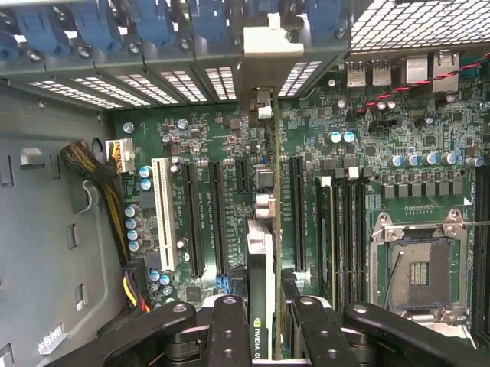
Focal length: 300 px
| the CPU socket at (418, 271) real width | 77 mm |
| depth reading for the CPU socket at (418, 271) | 239 mm |
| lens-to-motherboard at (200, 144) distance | 231 mm |
